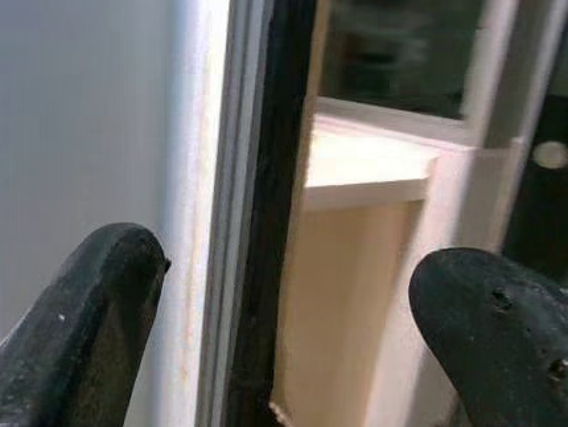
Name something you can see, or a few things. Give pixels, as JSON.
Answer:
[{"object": "dark door seal", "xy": [271, 169]}, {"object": "beige cabinet", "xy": [357, 302]}]

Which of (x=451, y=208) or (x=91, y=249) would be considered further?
(x=451, y=208)

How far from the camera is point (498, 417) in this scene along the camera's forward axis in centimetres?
7.7

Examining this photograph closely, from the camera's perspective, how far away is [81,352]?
6.2 centimetres

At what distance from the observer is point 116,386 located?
7.5 centimetres

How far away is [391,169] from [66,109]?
68.2cm

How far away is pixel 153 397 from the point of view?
0.738 ft

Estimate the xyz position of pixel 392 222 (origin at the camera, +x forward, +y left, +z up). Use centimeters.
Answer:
(84.7, -16.8, -1.5)

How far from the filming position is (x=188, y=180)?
19.6 cm

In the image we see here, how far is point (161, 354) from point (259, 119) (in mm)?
103

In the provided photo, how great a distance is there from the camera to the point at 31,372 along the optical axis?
5.9 cm

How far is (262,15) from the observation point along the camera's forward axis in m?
0.179

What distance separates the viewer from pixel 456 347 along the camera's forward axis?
0.089m

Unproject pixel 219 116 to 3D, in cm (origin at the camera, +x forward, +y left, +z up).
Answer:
(18.2, 2.2, 3.3)

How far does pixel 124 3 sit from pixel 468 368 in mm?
154

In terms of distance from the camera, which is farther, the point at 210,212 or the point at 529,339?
the point at 210,212

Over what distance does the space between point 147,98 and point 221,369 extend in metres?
0.109
